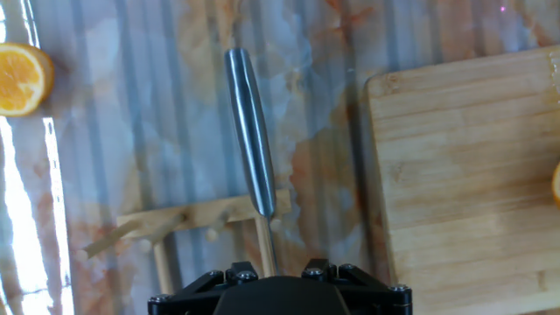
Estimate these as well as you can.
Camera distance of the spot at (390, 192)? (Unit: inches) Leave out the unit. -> 14.0
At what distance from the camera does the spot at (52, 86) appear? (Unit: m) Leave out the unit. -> 0.353
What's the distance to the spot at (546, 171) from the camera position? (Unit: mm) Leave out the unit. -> 355
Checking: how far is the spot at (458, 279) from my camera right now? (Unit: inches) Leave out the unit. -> 14.2
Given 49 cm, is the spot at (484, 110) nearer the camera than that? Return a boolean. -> True
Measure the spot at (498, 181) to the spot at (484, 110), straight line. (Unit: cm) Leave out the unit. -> 6.5
